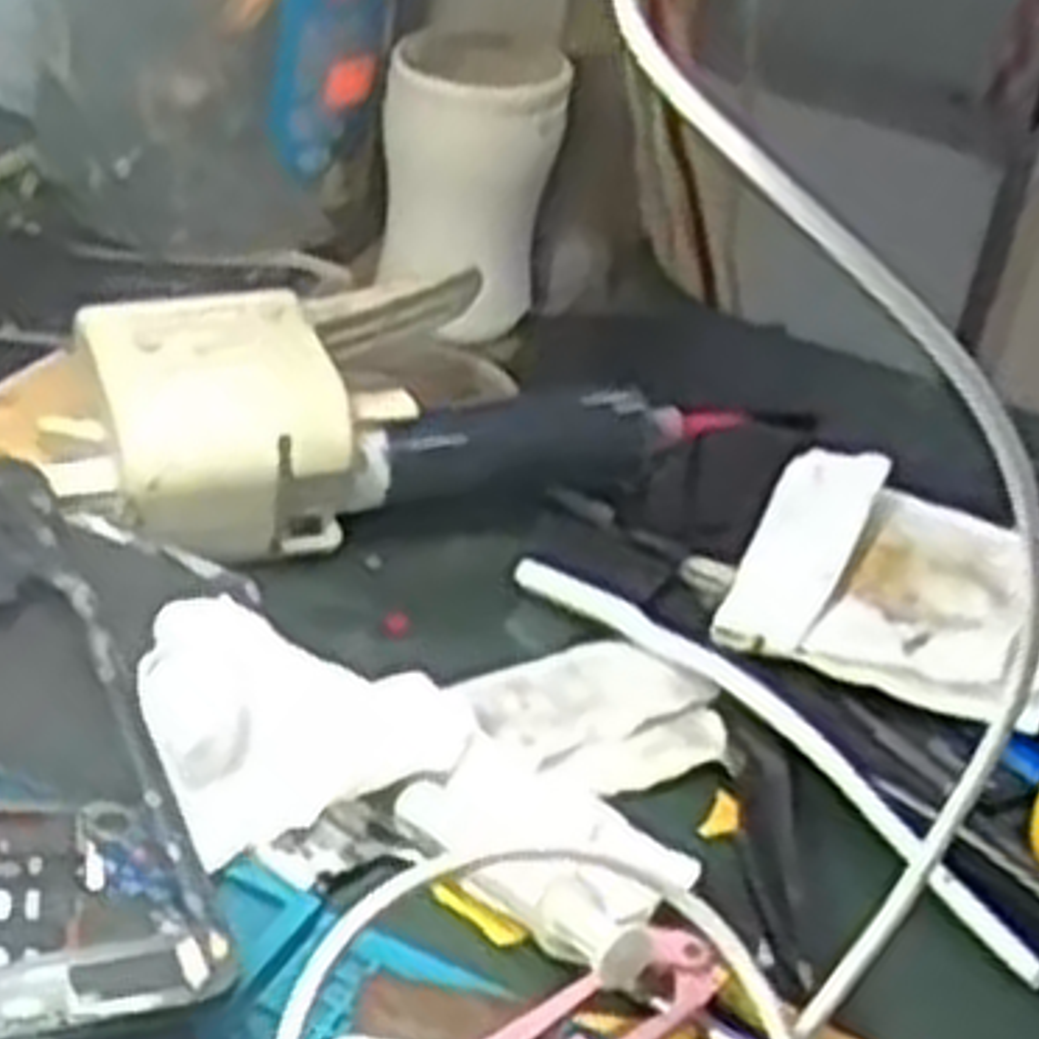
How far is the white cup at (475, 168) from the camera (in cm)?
65.9
